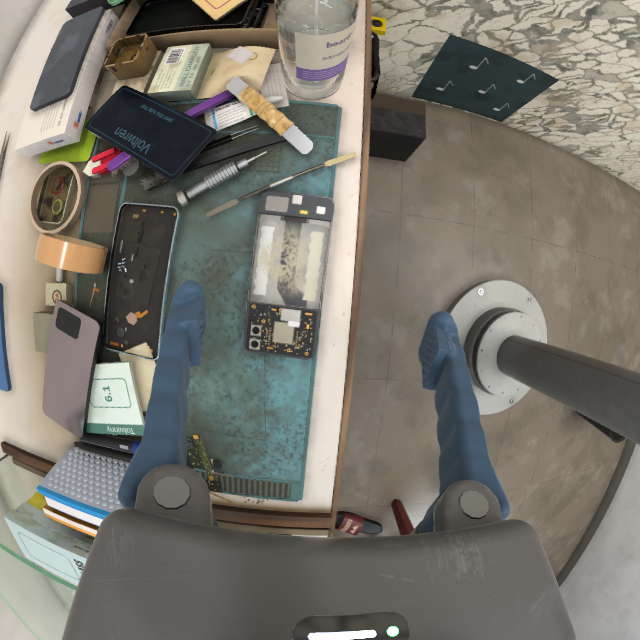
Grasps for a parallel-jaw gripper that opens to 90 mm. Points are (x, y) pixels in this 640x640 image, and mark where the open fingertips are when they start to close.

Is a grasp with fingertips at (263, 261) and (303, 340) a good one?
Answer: No

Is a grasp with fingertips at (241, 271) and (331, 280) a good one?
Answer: Yes

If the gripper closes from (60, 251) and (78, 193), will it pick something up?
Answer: No

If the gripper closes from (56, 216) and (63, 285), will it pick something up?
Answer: Yes

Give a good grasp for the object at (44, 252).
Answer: [[65, 276], [76, 230]]

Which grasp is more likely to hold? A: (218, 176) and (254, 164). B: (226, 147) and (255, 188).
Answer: B

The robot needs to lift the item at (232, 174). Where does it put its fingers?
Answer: [[212, 167], [232, 187]]

